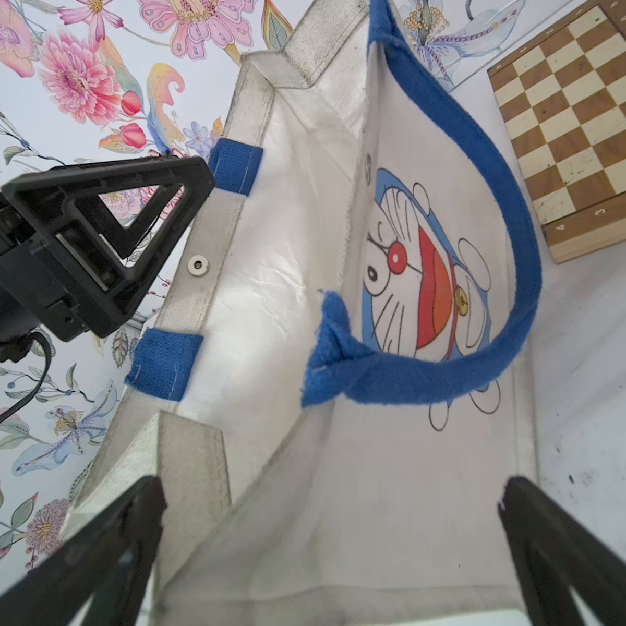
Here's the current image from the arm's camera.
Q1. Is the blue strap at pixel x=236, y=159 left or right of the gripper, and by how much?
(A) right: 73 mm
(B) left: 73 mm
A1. B

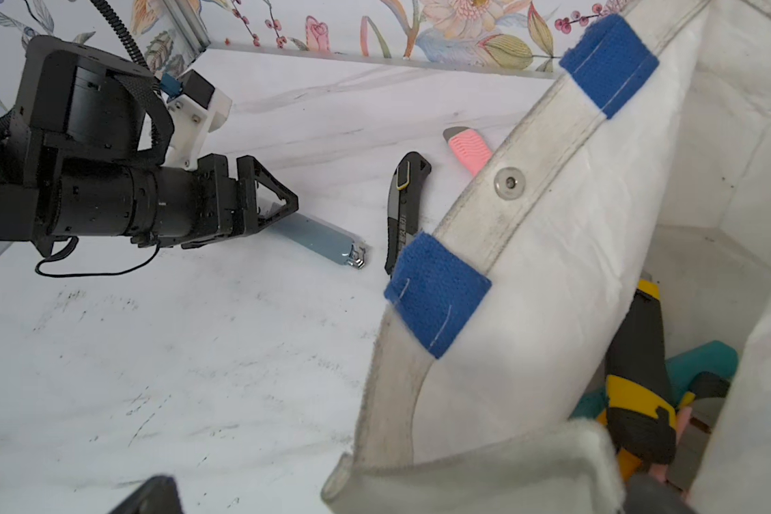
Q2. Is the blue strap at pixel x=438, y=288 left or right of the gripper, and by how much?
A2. right: 14 mm

